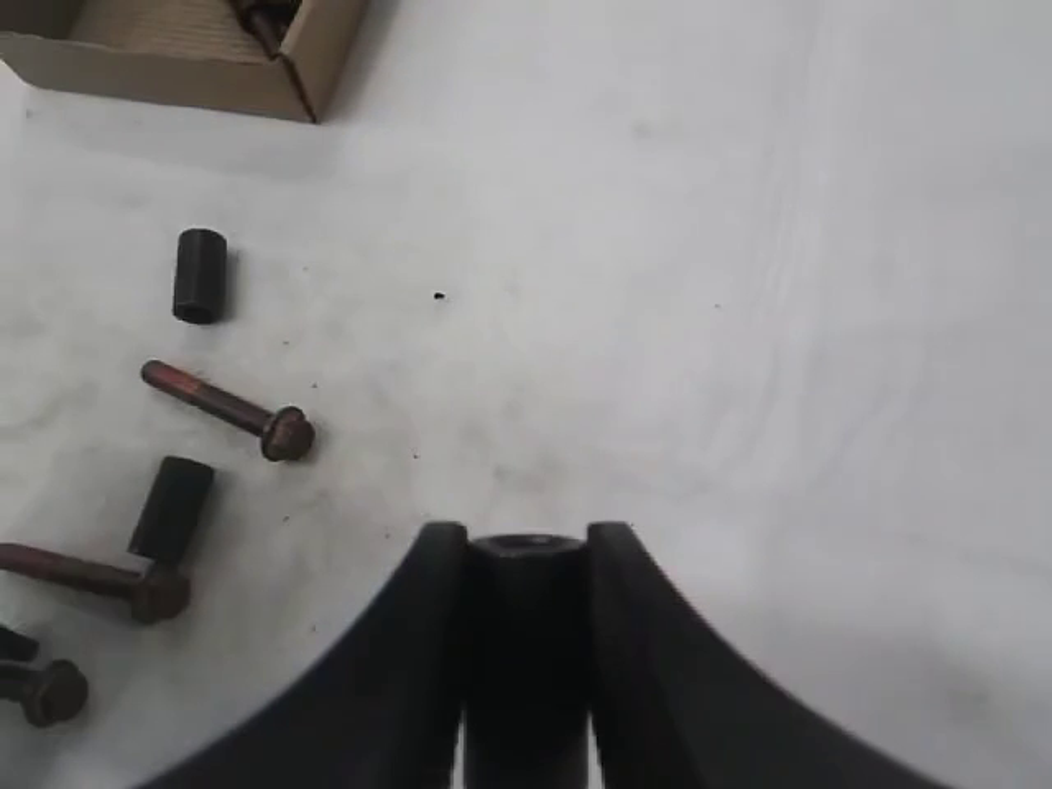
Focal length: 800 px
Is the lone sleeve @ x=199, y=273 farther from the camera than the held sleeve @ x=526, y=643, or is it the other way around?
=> Out of the lone sleeve @ x=199, y=273 and the held sleeve @ x=526, y=643, the one further from the camera is the lone sleeve.
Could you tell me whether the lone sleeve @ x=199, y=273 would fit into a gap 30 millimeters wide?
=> yes
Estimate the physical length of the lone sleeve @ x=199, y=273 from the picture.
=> The physical length of the lone sleeve @ x=199, y=273 comes to roughly 3.8 centimeters.
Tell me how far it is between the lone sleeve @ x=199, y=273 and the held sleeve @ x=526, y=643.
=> The distance separating the lone sleeve @ x=199, y=273 and the held sleeve @ x=526, y=643 is roughly 25.4 centimeters.
